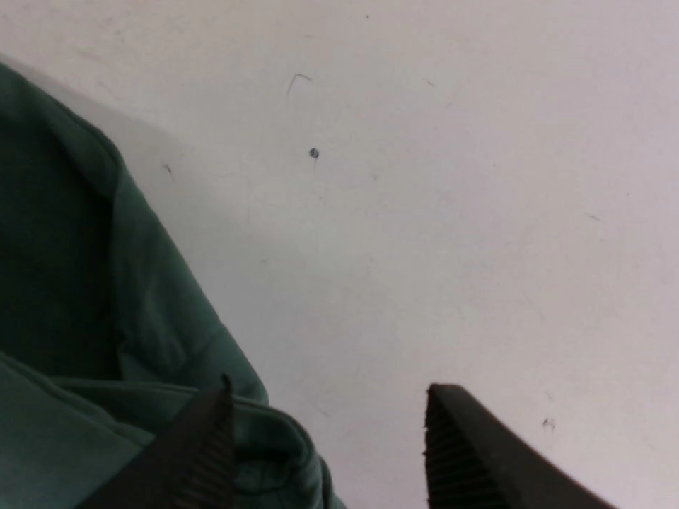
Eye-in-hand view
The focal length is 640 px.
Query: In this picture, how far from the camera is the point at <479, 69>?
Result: ~21.3 cm
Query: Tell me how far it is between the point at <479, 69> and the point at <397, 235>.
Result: ~6.2 cm
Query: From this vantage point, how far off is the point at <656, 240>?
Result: ~21.1 cm
